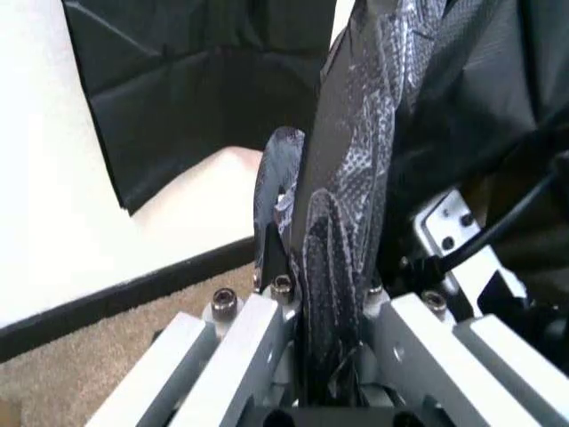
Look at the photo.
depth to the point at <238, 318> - 7.8 centimetres
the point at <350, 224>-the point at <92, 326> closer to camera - the point at <350, 224>
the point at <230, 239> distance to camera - 55.4 centimetres
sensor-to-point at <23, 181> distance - 33.3 centimetres
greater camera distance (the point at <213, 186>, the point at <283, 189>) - the point at <213, 186>
